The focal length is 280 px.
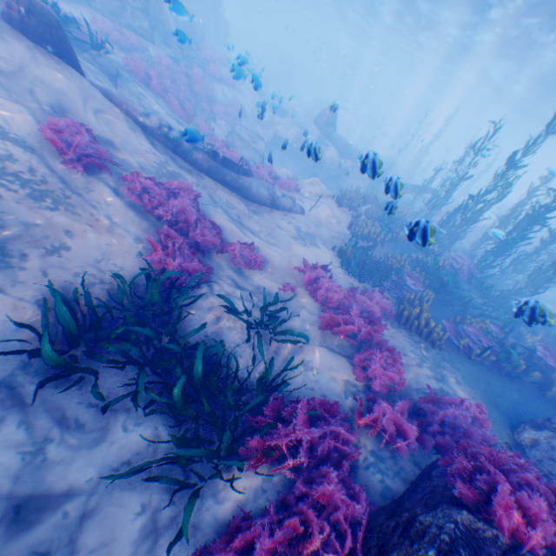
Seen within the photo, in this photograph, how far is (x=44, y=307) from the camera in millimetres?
4188

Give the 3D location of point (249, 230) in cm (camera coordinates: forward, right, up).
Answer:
(940, -95, 160)

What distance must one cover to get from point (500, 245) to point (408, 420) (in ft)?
36.3

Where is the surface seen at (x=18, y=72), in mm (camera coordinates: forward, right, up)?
(6723, -6271, 4968)

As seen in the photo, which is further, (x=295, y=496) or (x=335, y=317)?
(x=335, y=317)

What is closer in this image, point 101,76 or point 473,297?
point 101,76

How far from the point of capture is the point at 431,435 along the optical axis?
4.68 metres

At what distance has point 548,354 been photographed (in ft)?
26.7

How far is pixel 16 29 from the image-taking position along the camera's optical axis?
736cm

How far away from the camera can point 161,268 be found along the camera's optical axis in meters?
5.94

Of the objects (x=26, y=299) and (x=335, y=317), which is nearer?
(x=26, y=299)

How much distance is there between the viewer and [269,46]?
54438mm

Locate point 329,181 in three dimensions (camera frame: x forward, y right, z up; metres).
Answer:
(23.92, 4.45, 8.34)

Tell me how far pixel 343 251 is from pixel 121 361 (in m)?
8.17

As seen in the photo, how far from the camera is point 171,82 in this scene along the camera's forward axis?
15594 millimetres

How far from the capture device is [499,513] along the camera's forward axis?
3049 mm

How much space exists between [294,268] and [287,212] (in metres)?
4.22

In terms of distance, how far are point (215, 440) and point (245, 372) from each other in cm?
129

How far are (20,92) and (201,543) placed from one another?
376 inches

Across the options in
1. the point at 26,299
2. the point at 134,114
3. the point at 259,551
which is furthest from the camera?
the point at 134,114

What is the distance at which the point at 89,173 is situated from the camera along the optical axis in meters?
6.48

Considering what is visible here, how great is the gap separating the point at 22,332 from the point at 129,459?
2.41 metres

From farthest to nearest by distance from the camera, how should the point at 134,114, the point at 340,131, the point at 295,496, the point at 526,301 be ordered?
the point at 340,131, the point at 134,114, the point at 526,301, the point at 295,496
